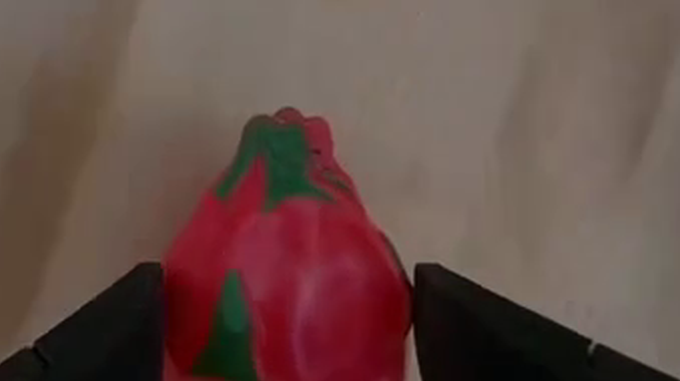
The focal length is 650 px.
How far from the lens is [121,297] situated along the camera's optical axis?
87 mm

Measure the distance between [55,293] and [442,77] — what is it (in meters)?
0.099

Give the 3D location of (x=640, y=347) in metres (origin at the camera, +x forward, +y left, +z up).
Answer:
(0.199, -0.083, -0.044)

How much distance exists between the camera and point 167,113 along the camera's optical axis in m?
0.128

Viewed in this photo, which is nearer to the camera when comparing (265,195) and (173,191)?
(265,195)

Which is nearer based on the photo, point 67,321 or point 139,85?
point 67,321

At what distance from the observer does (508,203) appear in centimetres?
17.1

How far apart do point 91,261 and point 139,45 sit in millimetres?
44

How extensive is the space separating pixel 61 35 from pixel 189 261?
0.175 feet

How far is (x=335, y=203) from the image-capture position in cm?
10.2

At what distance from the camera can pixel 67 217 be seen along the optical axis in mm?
120

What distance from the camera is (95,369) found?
0.215 feet

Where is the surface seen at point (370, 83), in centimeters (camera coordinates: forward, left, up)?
(14.9, -0.6, 2.4)

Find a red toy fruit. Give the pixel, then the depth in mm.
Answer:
[283,329], 92 mm

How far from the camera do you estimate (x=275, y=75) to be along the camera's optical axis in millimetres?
138

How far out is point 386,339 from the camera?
0.327 feet

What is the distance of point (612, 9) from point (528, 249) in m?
0.066

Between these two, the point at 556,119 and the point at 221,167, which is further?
the point at 556,119
